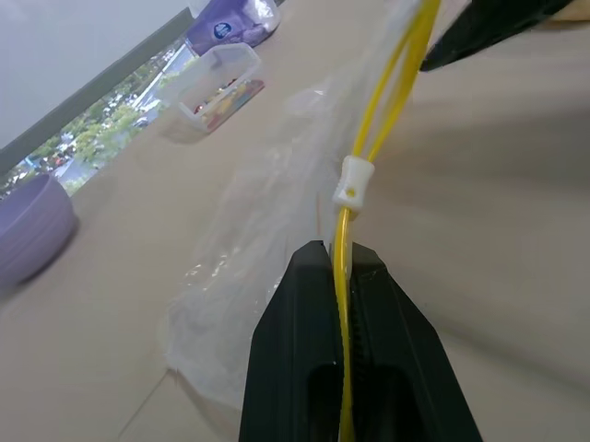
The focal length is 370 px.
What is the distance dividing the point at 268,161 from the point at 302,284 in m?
0.179

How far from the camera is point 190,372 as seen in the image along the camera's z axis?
150mm

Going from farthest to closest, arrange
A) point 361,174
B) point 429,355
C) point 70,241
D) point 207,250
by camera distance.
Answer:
point 70,241
point 207,250
point 361,174
point 429,355

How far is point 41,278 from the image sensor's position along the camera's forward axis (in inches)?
11.71

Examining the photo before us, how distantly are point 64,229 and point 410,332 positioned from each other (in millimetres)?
345

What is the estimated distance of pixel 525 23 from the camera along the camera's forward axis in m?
0.112

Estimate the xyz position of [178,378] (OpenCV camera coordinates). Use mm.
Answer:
(-50, 66, 152)

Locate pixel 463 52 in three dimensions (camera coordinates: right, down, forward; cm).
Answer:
(5.6, -5.7, 12.0)

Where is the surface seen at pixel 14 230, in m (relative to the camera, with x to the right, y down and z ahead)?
(-0.219, 0.007, 0.278)

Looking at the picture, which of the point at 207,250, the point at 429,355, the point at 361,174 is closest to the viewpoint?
the point at 429,355

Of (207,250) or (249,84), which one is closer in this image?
(207,250)

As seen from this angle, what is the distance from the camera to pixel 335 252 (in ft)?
0.252

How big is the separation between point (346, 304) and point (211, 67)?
366 millimetres

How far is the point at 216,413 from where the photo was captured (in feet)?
0.434

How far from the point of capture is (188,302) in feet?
0.586

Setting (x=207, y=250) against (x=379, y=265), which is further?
(x=207, y=250)

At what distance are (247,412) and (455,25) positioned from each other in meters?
0.129

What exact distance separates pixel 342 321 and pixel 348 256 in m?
0.014

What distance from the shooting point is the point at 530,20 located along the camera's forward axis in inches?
4.40

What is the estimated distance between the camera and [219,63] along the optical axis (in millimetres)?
371

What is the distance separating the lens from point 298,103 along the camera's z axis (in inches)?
10.71

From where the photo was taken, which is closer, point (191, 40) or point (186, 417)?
point (186, 417)
